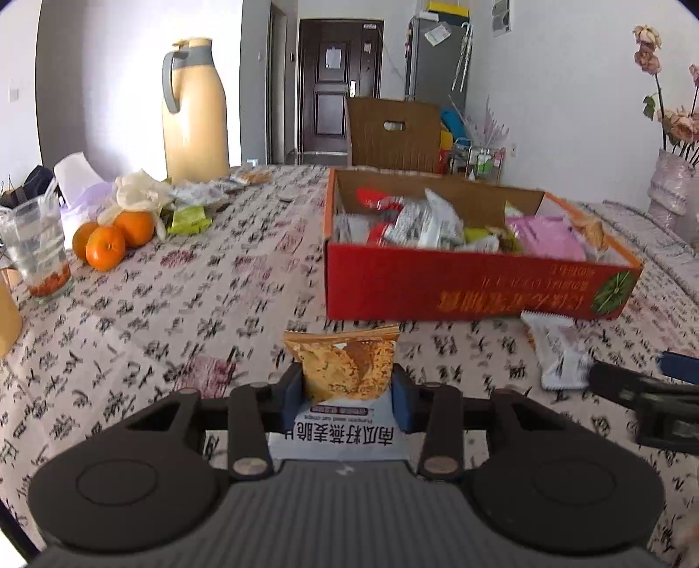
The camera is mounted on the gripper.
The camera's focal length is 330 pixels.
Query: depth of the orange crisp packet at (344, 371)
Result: 124 mm
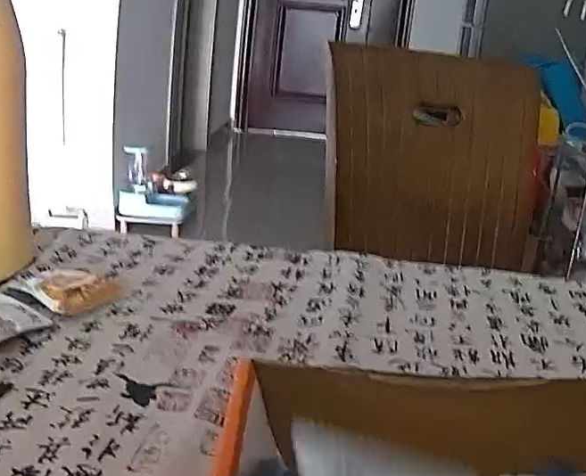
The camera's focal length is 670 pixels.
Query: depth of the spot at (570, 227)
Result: 2052 mm
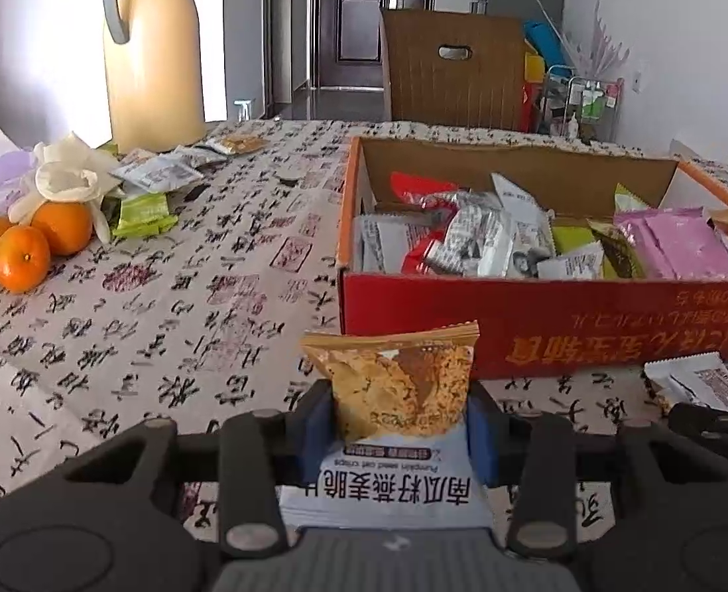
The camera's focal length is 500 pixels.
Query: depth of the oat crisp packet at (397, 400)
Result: 125 mm
